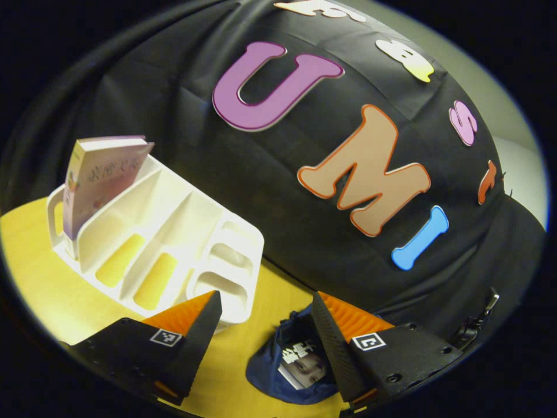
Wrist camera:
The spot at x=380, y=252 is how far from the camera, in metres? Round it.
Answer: About 0.56 m.
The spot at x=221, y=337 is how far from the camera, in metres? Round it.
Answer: About 0.27 m.
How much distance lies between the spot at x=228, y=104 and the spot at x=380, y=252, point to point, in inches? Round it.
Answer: About 27 in.
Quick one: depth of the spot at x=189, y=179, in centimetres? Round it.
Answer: About 52 cm.
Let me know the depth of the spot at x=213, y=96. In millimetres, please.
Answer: About 405 mm.
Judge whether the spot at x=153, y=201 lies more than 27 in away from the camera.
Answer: No.
